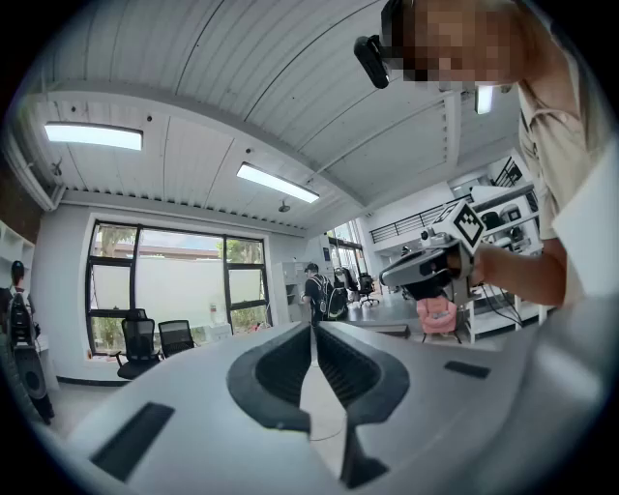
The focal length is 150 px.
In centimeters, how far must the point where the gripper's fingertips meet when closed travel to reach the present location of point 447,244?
23.4

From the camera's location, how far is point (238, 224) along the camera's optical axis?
280.6 cm

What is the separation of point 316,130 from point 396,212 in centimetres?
724.5

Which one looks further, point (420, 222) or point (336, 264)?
point (420, 222)

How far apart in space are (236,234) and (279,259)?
1.137 metres

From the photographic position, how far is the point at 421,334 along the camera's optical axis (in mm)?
2021

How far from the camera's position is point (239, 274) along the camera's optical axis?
116.37 inches

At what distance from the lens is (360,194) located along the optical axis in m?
2.871

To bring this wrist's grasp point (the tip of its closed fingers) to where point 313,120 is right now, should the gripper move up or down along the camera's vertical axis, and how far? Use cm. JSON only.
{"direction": "up", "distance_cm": 143.8}

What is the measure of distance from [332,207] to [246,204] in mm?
1841

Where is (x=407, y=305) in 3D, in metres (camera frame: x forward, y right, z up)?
(3.343, 2.588, -1.546)

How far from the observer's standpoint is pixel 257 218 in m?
3.183

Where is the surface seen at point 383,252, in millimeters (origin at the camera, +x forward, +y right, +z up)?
(7977, 4220, -254)

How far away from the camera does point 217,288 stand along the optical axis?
2.560 metres

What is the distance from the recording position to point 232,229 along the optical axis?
278.9 centimetres

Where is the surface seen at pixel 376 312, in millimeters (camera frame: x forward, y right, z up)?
(3536, 1762, -1730)

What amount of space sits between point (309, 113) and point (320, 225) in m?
2.766

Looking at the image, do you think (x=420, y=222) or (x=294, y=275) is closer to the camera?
(x=294, y=275)

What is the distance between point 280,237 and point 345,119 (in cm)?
288.9

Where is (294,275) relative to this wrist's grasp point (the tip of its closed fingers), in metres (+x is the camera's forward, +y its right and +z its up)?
(2.979, -0.363, -0.521)

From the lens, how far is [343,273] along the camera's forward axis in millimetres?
4872

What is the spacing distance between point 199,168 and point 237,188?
2.156 ft

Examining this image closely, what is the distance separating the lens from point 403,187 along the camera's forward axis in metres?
2.434

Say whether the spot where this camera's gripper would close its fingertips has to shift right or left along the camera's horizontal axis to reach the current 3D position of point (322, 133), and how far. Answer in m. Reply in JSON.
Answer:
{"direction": "right", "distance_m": 0.127}

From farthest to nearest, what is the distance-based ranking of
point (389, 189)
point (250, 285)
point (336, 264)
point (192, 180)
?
point (336, 264) > point (250, 285) > point (389, 189) > point (192, 180)

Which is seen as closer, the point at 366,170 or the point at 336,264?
the point at 366,170

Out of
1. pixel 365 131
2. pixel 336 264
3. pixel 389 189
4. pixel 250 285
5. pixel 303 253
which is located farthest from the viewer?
pixel 336 264
